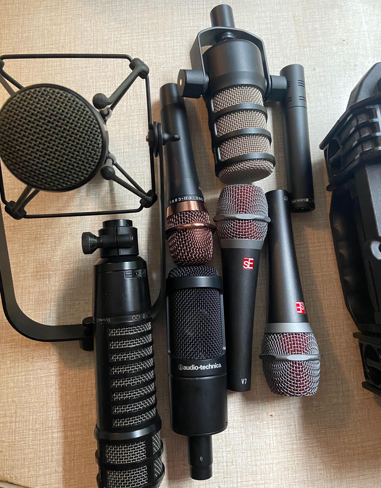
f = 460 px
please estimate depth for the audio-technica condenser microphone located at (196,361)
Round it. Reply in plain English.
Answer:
37 cm, roughly.
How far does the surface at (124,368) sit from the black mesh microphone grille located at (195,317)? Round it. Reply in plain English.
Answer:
The distance is about 7 cm.
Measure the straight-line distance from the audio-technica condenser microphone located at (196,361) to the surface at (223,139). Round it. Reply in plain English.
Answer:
Somewhere around 19 cm.
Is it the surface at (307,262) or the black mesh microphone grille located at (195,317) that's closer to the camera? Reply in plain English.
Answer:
The black mesh microphone grille located at (195,317) is closer to the camera.
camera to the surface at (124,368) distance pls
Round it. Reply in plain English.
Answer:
Roughly 35 cm from the viewpoint.
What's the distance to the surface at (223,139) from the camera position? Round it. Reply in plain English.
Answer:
Around 40 cm.
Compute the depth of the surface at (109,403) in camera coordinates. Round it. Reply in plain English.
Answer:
I'd say 35 cm.
